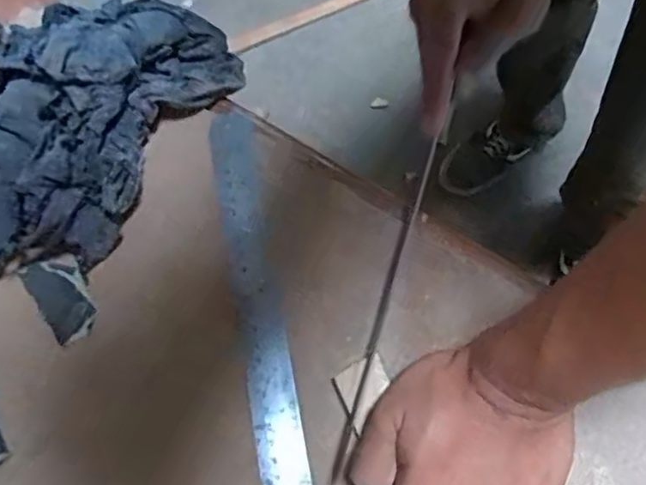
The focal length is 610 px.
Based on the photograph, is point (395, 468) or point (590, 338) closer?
point (590, 338)

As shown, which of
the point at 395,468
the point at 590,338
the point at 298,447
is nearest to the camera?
the point at 590,338

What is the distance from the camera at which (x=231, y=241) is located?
16.06 inches

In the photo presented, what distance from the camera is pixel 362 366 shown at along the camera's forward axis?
36.2 centimetres

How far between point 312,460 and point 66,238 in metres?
0.20

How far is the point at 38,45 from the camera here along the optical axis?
0.41 m

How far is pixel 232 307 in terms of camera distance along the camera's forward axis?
0.40 metres

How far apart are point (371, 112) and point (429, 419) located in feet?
3.72

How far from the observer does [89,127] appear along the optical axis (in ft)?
1.31

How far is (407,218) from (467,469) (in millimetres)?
168

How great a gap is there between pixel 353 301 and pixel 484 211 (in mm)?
827

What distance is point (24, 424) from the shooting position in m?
0.39

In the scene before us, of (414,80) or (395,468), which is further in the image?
(414,80)

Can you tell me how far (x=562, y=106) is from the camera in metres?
1.11

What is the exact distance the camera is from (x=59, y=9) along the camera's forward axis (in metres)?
0.45

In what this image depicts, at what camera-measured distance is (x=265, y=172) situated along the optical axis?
0.42 metres

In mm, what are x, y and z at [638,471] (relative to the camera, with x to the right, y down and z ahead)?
(184, 133, 330)

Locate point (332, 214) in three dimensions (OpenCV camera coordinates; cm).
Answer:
(0.9, -1.9, 41.0)

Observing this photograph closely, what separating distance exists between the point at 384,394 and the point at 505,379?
0.07 meters

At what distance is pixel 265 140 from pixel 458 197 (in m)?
0.80

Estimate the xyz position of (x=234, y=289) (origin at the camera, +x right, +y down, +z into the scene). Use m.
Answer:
(-0.054, 0.031, 0.397)

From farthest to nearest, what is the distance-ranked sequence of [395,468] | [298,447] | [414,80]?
[414,80] > [298,447] > [395,468]
